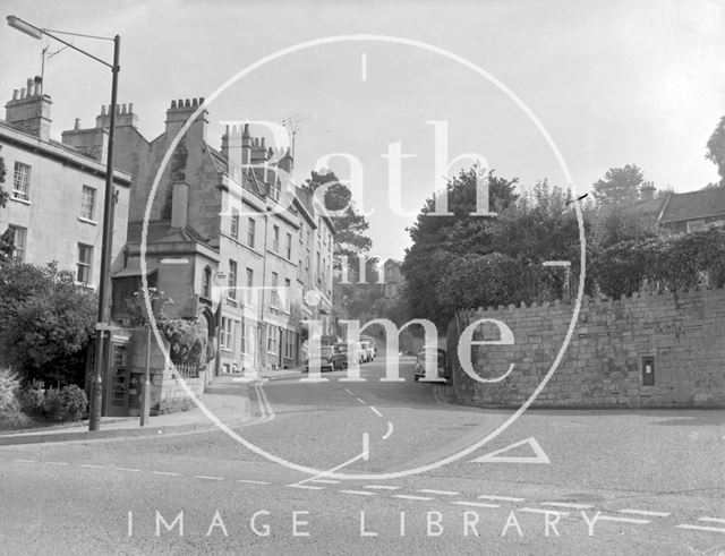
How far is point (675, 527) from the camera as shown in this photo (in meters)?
7.36

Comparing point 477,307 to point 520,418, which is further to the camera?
point 477,307

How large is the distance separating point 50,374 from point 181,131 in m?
23.4

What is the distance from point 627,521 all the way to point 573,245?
70.8 ft

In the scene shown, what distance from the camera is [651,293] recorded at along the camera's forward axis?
23.7 m

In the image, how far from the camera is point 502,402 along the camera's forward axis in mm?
25922

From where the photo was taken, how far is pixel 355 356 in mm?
45281

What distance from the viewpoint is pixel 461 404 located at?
2559 centimetres

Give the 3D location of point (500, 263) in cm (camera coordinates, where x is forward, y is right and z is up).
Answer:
(2847, 506, 54)

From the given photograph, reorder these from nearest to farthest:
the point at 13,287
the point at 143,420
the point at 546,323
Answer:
1. the point at 143,420
2. the point at 13,287
3. the point at 546,323

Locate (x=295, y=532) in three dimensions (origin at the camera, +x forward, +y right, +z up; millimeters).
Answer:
(7031, -612, -2315)

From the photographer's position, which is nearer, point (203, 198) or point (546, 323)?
point (546, 323)

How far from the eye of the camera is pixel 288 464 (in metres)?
11.7

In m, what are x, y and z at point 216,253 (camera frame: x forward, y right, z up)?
(38.16, -7.18, 1.23)

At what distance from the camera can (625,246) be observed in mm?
26922

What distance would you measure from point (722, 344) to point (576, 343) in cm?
441

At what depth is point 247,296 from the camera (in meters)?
42.5

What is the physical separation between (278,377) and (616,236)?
677 inches

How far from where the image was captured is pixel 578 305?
24.9 meters

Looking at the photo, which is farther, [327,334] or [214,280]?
[327,334]

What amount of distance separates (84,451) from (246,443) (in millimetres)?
2852

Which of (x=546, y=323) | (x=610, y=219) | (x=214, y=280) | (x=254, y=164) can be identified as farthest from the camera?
(x=254, y=164)

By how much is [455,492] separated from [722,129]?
5626 centimetres
